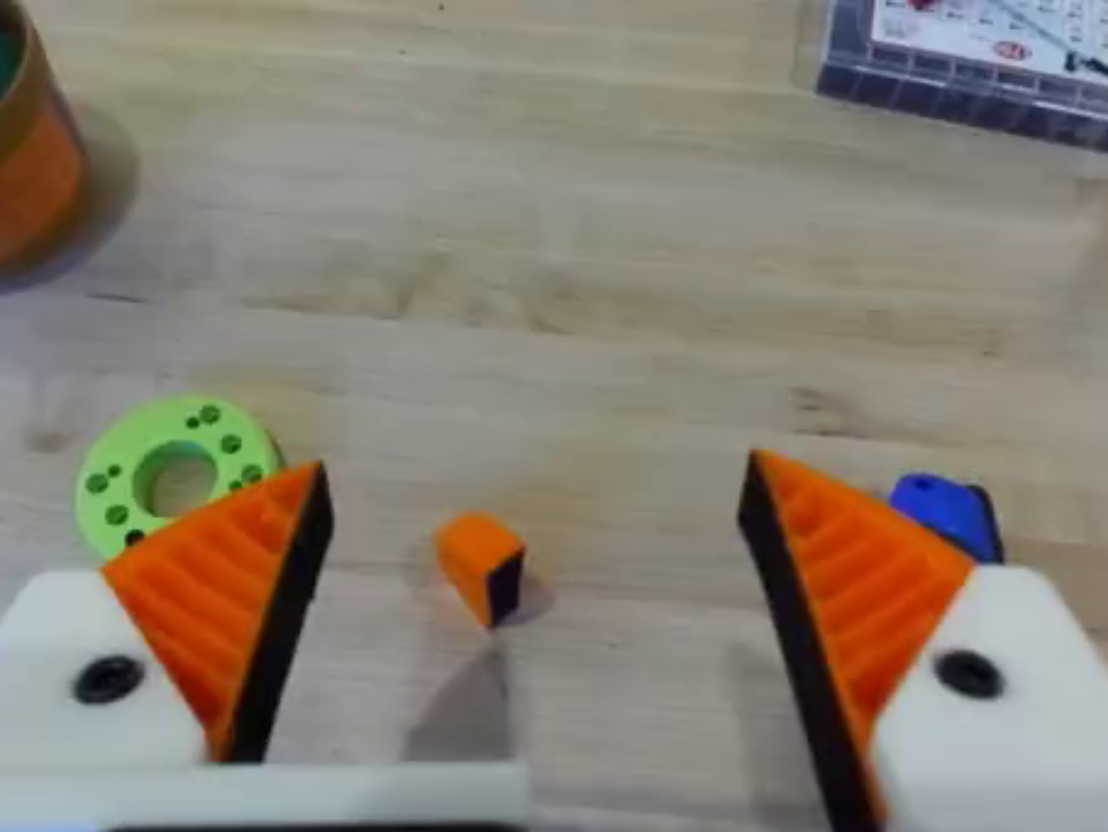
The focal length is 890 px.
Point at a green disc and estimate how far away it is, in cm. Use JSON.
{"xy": [181, 428], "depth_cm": 41.5}
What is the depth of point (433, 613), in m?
0.402
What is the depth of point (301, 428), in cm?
43.9
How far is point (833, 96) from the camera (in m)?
0.543
